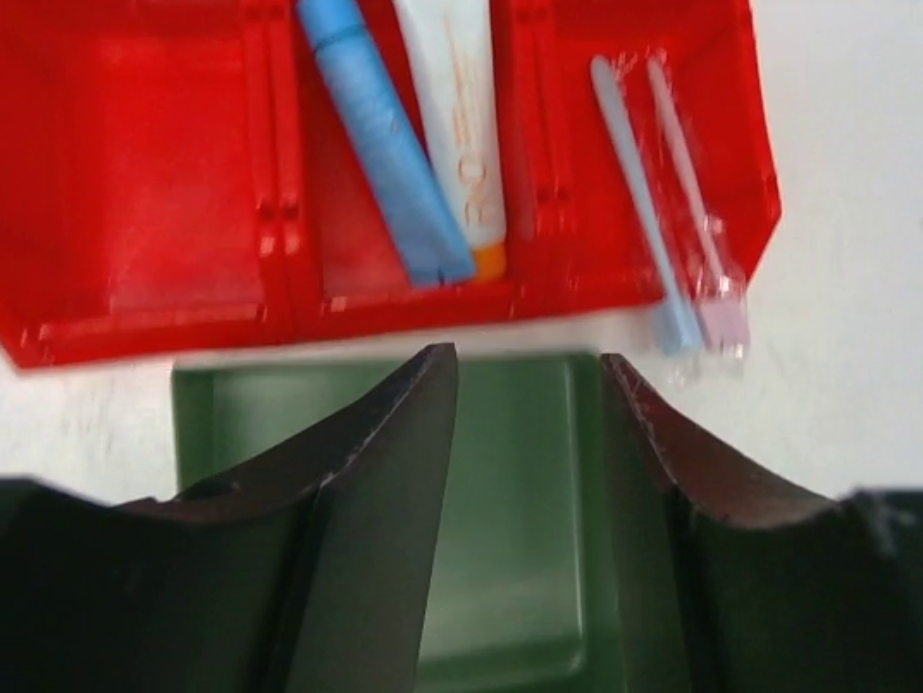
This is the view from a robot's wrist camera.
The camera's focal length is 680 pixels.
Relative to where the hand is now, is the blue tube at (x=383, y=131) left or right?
left
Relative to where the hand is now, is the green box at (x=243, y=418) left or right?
left
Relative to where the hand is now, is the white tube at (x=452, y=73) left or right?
left
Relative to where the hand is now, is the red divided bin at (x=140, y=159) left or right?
left
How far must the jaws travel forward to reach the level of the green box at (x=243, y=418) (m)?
about 0.083 m
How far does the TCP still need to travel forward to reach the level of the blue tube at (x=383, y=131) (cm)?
about 18.2 cm
